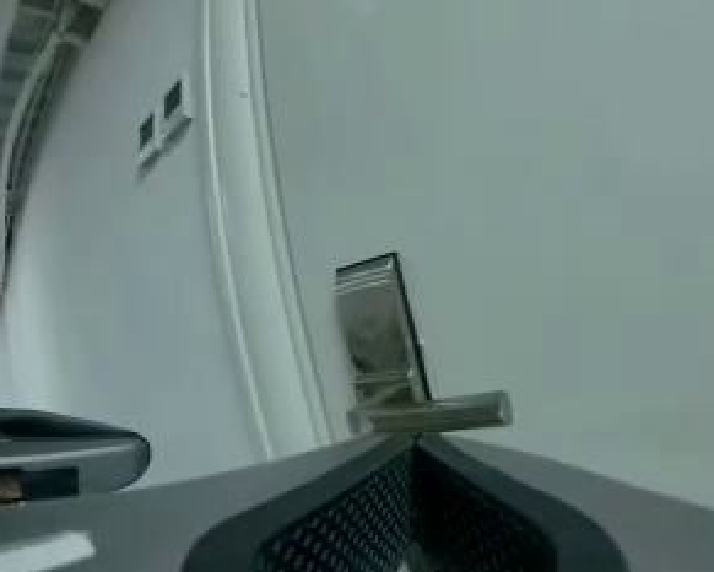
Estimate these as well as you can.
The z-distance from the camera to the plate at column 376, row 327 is 32cm.
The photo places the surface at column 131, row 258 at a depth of 69cm.
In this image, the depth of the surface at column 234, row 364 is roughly 48cm.
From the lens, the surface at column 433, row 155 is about 28cm away.
